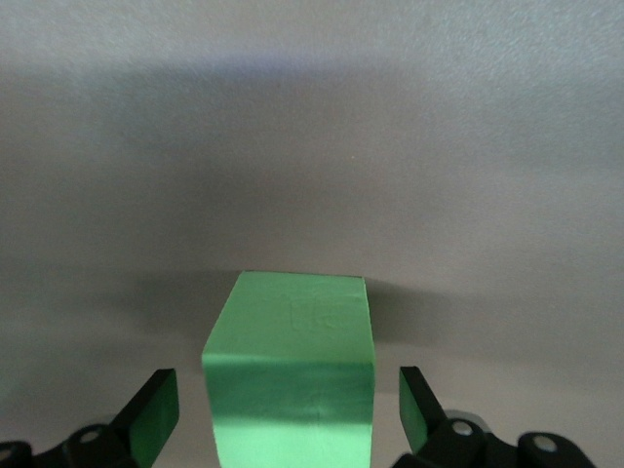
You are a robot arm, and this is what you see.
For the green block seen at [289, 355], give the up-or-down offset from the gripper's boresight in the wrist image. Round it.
Up by 3 cm.
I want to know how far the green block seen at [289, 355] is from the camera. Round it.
12 cm.
